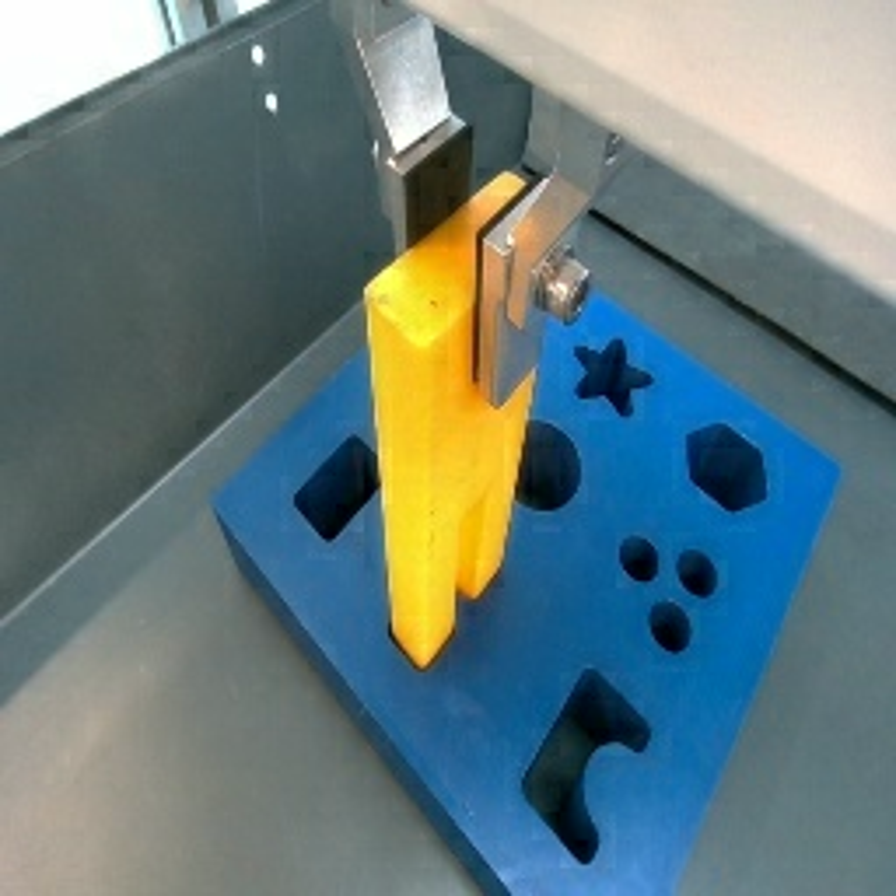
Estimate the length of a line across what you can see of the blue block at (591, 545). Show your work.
True size: about 23.2 cm
Opposite edges: (387, 750), (741, 396)
Size in pixels = sqrt((741 - 387)^2 + (750 - 396)^2) = 501 px
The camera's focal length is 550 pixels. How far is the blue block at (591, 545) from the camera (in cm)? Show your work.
Distance = focal length * true size / size in pixels = 550 * 23.2 / 501 = 25.5 cm
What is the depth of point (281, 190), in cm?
33.5
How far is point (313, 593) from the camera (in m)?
0.241
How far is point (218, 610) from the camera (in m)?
0.289
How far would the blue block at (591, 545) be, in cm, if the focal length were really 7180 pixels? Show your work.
Distance = focal length * true size / size in pixels = 7180 * 23.2 / 501 = 332.5 cm
